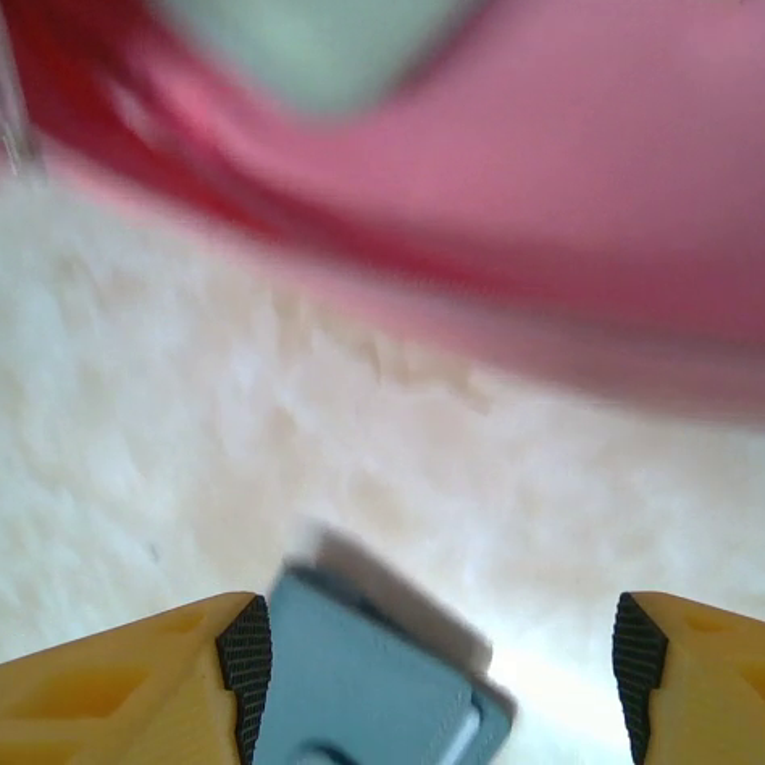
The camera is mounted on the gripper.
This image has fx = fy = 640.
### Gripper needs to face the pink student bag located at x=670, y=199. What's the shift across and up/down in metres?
right 0.053 m / up 0.047 m

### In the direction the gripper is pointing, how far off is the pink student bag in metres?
about 0.082 m

